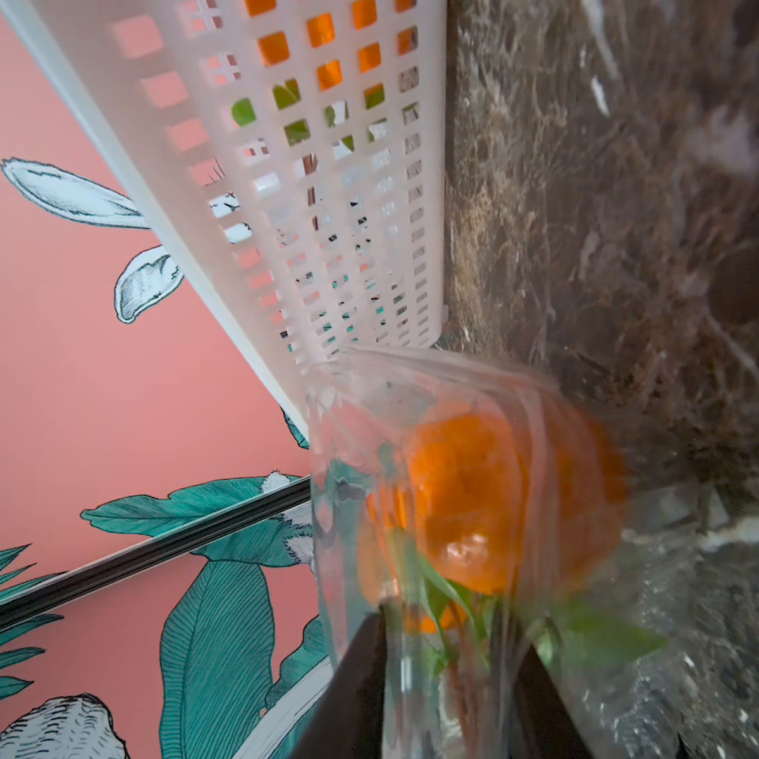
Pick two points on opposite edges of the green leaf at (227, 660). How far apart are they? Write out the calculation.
Actual size ≈ 18.8 cm
Edge pixels: (160, 660), (269, 660)
Size in pixels = 269 − 160 = 109 px
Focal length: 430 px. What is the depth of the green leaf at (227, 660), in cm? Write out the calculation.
Distance = focal length × actual size / size in pixels = 430 × 18.8 / 109 = 74.2 cm
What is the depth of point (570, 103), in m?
0.11
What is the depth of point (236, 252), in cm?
13.3
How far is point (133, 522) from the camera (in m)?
0.74
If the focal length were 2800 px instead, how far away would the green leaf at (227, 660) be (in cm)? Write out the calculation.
Distance = focal length × actual size / size in pixels = 2800 × 18.8 / 109 = 482.9 cm
